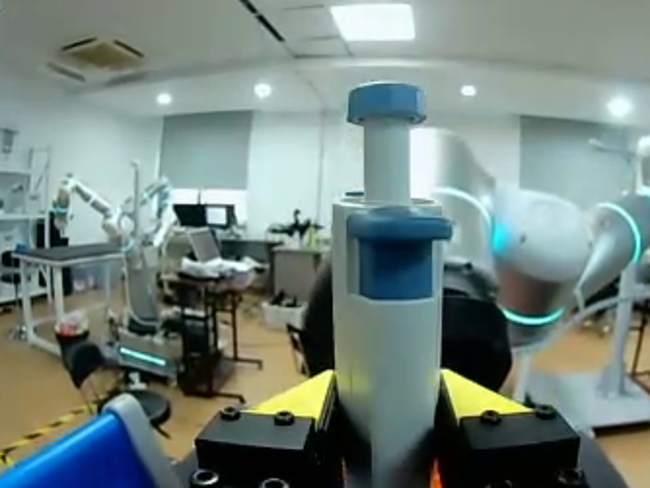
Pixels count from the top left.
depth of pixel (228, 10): 271 cm
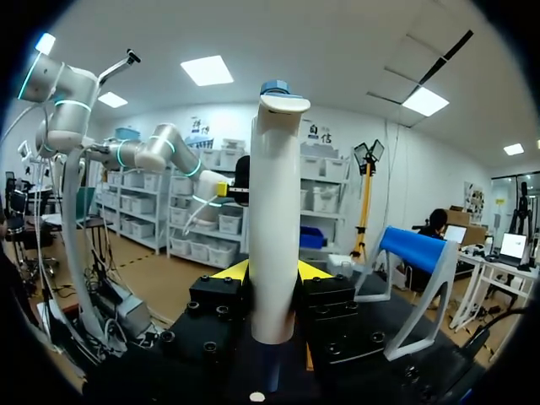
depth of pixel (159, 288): 140 cm
